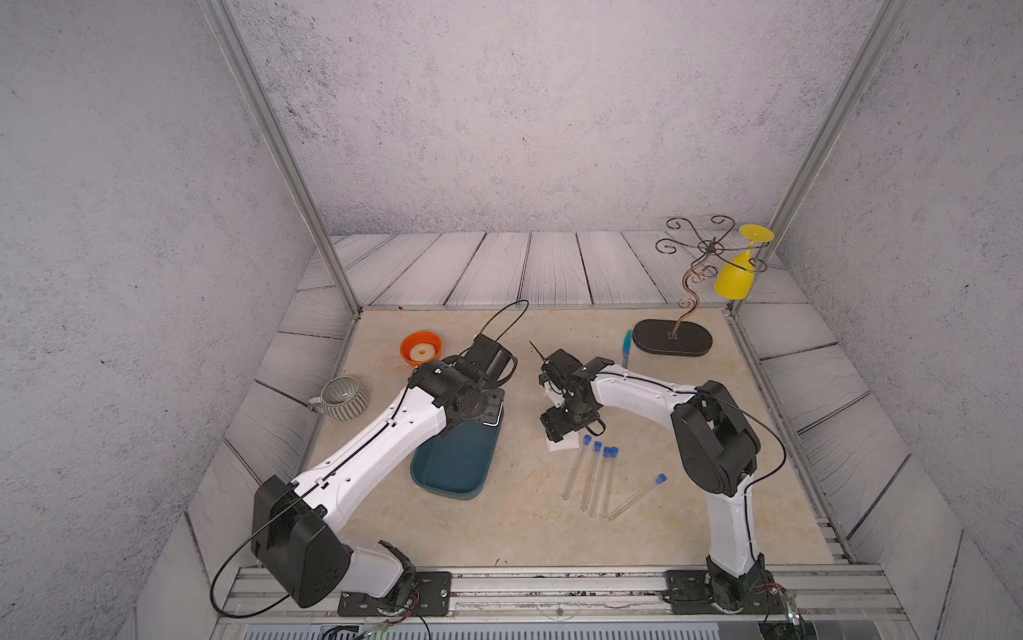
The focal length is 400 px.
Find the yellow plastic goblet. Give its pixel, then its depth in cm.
(734, 280), 98.8 cm
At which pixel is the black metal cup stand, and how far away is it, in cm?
(709, 252), 91.9 cm
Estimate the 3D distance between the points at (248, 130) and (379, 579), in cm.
87.4
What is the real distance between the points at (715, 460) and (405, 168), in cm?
87.7
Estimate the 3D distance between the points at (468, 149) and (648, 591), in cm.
98.8
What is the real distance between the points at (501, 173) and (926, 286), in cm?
84.1
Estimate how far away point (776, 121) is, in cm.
87.4
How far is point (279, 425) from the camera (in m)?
0.89
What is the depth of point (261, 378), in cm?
82.8
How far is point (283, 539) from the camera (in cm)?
44.5
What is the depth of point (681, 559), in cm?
78.9
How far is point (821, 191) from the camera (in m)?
0.92
